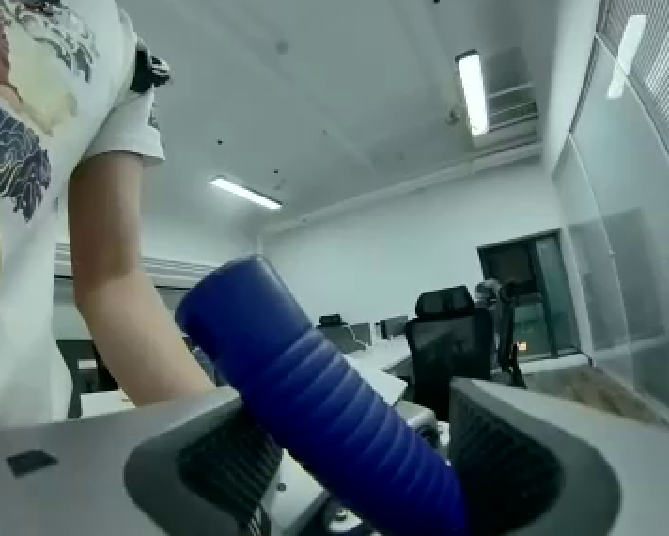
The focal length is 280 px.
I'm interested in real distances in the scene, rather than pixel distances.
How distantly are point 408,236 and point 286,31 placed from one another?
3.19 meters

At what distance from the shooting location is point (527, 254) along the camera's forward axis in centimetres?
351.3

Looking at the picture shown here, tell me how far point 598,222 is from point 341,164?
3.55m

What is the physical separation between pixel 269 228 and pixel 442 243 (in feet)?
10.84

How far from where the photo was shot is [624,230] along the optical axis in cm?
147.4

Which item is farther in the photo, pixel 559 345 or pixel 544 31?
pixel 559 345

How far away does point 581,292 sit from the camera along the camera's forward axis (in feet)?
9.21

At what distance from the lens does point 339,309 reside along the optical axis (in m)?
4.82

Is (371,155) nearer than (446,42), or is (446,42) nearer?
(446,42)

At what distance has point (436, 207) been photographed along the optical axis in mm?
4045

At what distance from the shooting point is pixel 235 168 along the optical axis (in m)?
4.13

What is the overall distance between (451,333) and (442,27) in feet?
9.61

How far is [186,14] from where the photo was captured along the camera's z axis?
1.80 m

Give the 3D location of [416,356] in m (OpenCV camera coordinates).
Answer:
(0.500, 0.557, 1.694)

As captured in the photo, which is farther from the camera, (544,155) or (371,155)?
(371,155)

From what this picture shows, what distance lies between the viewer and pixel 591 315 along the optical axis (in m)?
2.58

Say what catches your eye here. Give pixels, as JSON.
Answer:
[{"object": "handle", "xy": [337, 420]}]

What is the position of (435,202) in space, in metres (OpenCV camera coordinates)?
(1.529, -0.995, 4.060)
